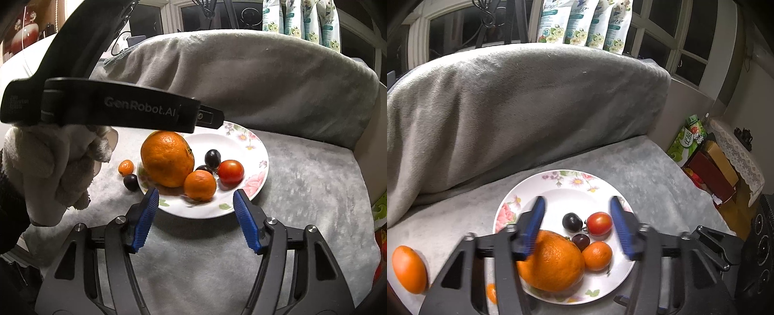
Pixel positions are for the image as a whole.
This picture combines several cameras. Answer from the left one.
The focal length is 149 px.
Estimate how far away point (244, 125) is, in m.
0.291
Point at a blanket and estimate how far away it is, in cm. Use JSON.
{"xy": [313, 174], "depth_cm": 17.7}
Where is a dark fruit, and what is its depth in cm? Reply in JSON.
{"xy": [131, 181], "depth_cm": 19.4}
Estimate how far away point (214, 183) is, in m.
0.162
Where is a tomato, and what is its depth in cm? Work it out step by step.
Position in the image: (231, 171)
Opposite edges: (217, 172), (244, 172)
Span in the image = 244 − 217 = 27 px
True span ≈ 3.3 cm
Depth = focal length × true span ÷ span in the image = 149 × 3.3 ÷ 27 = 18.2 cm
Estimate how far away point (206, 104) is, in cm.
28.7
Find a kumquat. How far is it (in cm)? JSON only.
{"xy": [126, 168], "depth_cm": 21.8}
